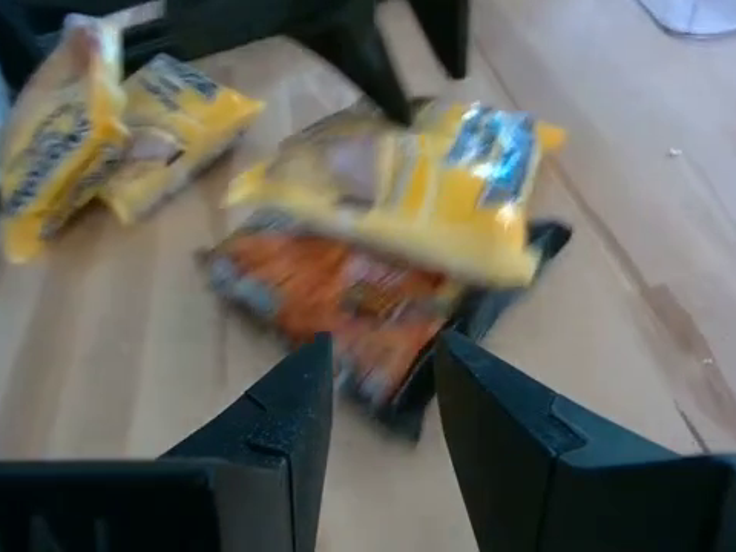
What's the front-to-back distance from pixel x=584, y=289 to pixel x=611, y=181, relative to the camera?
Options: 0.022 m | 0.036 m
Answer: 0.036 m
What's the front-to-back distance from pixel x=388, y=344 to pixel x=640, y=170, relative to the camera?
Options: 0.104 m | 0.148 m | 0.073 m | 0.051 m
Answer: 0.073 m
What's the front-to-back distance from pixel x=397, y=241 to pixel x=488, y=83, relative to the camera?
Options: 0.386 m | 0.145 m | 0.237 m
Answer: 0.145 m
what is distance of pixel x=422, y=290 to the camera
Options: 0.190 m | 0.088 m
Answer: 0.190 m
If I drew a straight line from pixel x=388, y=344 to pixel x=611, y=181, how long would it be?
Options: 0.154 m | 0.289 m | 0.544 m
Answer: 0.154 m
